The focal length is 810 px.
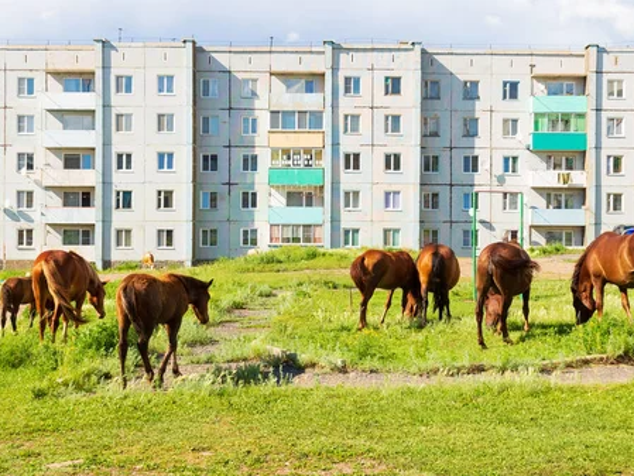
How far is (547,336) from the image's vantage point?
54.3 ft

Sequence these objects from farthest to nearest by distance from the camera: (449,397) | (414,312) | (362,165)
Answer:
1. (362,165)
2. (414,312)
3. (449,397)

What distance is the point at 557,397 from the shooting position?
11445mm

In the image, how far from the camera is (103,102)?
61.7 meters

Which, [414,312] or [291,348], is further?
[414,312]

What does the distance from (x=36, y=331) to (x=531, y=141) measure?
163 ft

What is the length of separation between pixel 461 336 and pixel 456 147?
1863 inches

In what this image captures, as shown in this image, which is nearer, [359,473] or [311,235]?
[359,473]

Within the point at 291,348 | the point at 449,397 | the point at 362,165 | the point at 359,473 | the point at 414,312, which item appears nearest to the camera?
the point at 359,473

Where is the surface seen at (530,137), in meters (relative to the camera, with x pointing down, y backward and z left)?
(-7.79, -62.60, -16.57)

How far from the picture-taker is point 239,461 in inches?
332

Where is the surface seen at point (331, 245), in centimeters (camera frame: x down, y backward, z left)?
(54, -6172, -108)

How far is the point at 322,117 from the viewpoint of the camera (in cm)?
6258

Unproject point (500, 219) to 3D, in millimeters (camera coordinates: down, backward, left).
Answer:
(-1425, -62583, -14248)

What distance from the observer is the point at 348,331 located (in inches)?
736

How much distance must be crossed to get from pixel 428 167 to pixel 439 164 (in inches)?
35.7

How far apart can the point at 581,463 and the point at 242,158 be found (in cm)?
5613

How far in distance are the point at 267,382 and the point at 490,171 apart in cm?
5245

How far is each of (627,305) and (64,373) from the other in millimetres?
12010

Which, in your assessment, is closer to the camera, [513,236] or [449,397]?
[449,397]

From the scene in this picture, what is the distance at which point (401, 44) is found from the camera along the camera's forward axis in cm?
6259

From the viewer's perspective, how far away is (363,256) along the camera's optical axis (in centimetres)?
1935

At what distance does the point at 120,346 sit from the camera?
1280 cm
